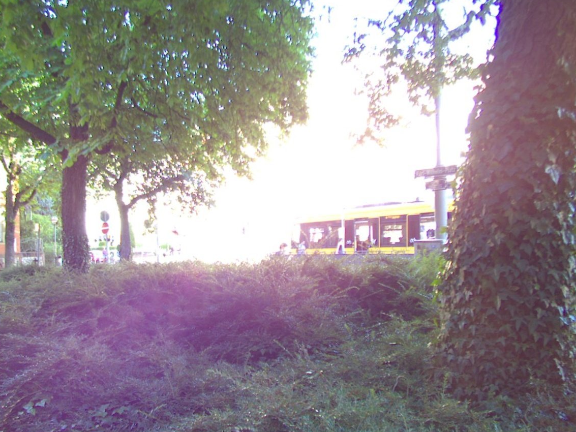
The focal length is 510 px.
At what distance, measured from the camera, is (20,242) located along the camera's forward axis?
3367 cm

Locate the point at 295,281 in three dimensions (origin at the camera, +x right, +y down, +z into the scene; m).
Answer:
(0.08, 0.80, 6.43)

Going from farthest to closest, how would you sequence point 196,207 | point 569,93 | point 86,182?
point 196,207 → point 86,182 → point 569,93

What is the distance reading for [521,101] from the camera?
3.41 metres

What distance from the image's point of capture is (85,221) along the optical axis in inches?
516

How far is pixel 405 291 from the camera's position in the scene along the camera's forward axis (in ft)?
20.1

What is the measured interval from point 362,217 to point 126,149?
18.3 m

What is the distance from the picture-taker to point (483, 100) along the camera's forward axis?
375 cm

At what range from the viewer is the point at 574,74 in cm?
338

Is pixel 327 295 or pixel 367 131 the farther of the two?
pixel 367 131

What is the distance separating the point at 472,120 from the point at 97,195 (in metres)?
20.0

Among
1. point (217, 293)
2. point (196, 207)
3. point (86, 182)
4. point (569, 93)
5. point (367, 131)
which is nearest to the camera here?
point (569, 93)

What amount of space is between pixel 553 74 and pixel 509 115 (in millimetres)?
333

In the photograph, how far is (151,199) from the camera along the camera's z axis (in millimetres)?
22214

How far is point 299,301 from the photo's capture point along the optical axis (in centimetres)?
531

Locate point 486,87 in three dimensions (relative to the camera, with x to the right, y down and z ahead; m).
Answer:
(1.26, -0.80, 3.61)

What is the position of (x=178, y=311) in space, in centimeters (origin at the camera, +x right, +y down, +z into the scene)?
(-116, 98, 521)

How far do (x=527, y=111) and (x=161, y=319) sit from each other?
3.95 meters

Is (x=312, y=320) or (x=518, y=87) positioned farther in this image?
(x=312, y=320)

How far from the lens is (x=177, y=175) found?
844 inches

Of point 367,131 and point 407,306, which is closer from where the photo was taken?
point 407,306

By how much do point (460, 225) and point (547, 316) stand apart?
2.42 ft

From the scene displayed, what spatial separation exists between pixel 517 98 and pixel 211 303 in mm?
3550
